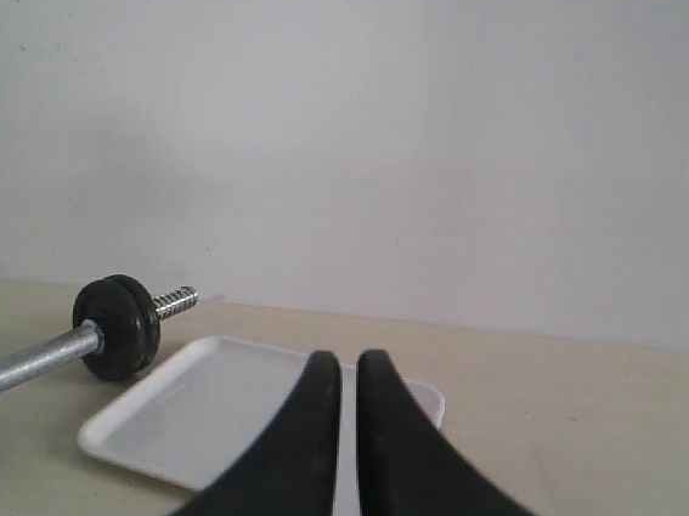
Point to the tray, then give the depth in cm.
[203, 408], 52.9 cm
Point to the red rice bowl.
I don't see any red rice bowl in this image.
